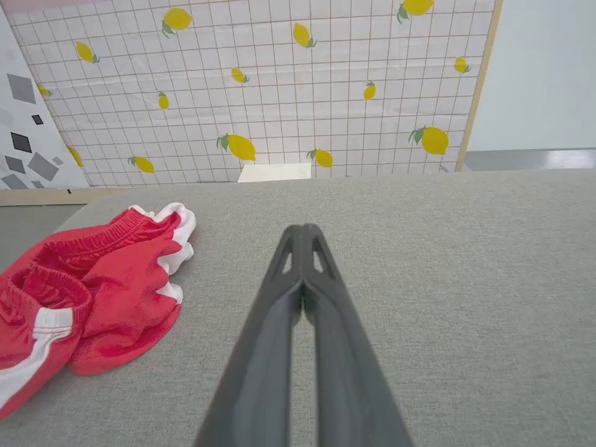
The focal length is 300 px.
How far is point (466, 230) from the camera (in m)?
0.318
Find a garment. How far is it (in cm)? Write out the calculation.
Location: (84, 292)
Opposite edges: (42, 241), (101, 370)
Size in the image = √((101 − 42)² + (370 − 241)²) = 142 px
Real size ≈ 11.4 cm
Distance from the camera = focal length × real size ÷ size in the image = 300 × 11.4 ÷ 142 = 24.1 cm
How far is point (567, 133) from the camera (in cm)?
103.3
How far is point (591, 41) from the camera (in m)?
0.867
